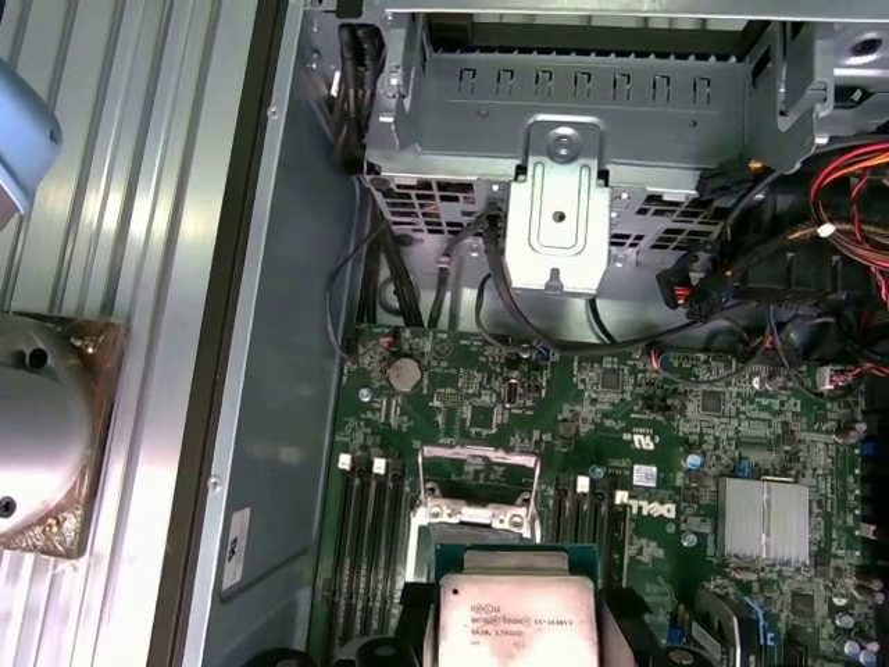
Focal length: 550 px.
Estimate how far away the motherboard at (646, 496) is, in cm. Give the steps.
Physical size ≈ 30.4 cm
Endpoints: (326, 495), (859, 497)
Size in the image = √((859 − 326)² + (497 − 495)²) = 533 px
Distance from the camera = focal length × physical size / size in the image = 550 × 30.4 / 533 = 31.4 cm
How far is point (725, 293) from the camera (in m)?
0.244
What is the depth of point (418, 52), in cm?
24.9
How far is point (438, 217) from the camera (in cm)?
32.6
